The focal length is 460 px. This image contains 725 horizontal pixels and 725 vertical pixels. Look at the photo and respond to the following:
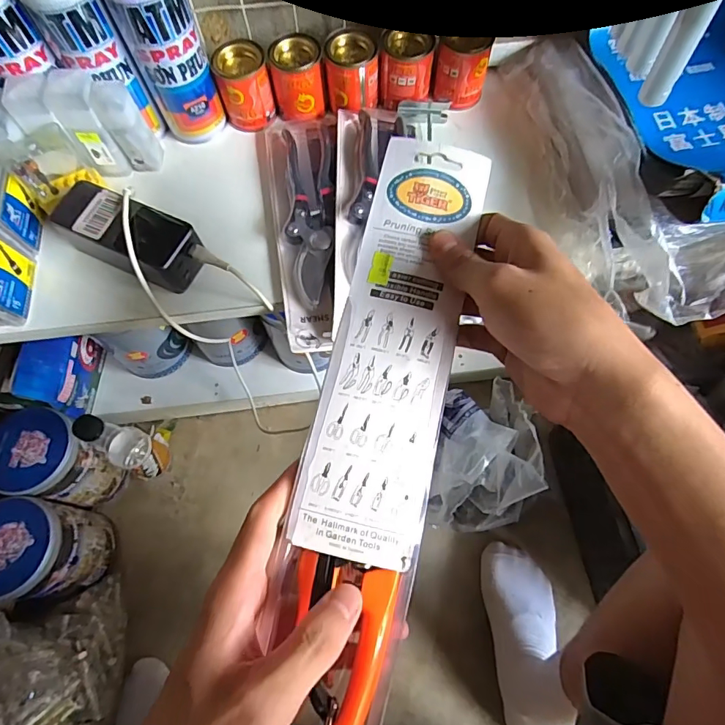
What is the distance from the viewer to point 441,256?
0.269 metres

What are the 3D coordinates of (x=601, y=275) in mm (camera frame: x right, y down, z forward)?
(223, -81, 431)

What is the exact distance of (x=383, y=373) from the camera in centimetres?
26.0

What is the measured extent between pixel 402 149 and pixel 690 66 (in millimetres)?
387

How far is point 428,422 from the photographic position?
25.7cm

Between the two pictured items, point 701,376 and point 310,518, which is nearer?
point 310,518

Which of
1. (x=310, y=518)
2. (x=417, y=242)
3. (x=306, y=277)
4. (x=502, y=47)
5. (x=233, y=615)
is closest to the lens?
(x=233, y=615)

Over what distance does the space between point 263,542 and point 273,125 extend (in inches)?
18.27

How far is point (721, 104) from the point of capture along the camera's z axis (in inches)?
17.75

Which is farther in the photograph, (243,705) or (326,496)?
(326,496)

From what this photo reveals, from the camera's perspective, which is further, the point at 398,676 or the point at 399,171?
the point at 398,676

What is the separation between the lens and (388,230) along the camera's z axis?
282 mm

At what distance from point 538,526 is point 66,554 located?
2.079 ft

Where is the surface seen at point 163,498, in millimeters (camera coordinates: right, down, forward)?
(-317, 217, 738)

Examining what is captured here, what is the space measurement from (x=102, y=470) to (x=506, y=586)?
0.590 m

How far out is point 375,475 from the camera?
24.8 cm

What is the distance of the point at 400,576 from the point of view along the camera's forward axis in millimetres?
245

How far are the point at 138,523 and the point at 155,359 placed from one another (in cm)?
26.2

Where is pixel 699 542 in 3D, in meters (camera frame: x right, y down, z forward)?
(0.146, 0.078, 0.200)

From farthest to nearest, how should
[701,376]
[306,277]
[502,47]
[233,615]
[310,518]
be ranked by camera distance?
[701,376], [502,47], [306,277], [310,518], [233,615]

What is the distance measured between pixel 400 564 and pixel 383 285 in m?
0.154

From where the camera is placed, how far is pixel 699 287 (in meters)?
0.436

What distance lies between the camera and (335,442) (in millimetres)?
253
